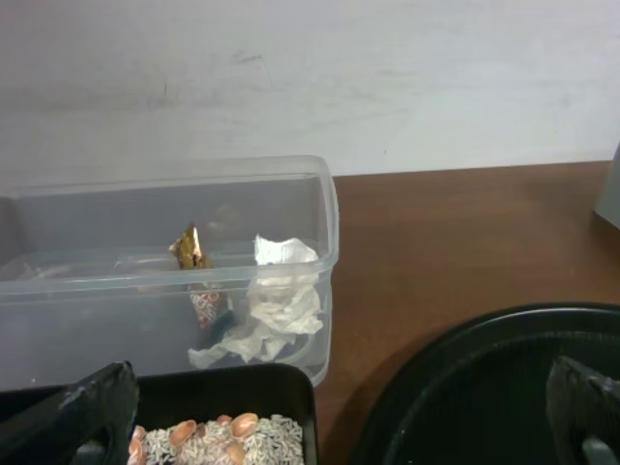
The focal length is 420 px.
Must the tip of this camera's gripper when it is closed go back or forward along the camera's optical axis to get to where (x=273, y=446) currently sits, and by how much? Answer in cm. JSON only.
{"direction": "forward", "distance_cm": 16.4}

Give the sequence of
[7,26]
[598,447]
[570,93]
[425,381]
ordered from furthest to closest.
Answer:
[570,93], [7,26], [425,381], [598,447]

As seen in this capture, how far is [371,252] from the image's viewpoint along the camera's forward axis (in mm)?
444

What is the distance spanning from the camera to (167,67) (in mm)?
544

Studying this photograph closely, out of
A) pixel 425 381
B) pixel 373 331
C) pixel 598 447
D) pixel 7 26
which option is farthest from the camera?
pixel 7 26

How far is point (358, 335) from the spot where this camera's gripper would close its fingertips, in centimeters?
25.3

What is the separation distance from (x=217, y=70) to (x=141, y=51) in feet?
0.302

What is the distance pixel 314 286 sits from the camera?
263mm

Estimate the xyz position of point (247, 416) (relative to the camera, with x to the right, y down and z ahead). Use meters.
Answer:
(-0.040, 0.119, 0.273)

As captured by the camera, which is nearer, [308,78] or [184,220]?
[184,220]

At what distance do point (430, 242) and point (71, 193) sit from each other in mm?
367

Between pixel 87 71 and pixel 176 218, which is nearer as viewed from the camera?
pixel 176 218

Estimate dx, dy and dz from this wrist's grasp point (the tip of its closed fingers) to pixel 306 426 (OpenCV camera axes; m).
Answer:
(-0.009, 0.085, 0.161)

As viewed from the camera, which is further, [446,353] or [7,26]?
[7,26]

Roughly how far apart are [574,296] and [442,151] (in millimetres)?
313

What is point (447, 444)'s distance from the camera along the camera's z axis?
24.8 centimetres

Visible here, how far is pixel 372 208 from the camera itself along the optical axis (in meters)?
0.529

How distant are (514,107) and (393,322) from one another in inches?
16.41

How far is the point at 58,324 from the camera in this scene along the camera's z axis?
0.900 feet

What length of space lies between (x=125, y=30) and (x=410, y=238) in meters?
0.420

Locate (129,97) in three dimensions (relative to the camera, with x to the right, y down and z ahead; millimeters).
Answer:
(-231, -174, 560)

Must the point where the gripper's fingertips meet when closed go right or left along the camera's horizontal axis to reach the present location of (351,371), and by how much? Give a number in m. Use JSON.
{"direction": "right", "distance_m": 0.024}

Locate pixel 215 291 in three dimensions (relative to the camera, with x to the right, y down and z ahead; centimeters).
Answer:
(-5.6, 3.5, 25.7)

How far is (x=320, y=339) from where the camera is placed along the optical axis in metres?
0.295

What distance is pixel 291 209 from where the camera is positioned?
42.7 centimetres

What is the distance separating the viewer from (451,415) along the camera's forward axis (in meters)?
0.266

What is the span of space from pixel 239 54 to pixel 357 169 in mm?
223
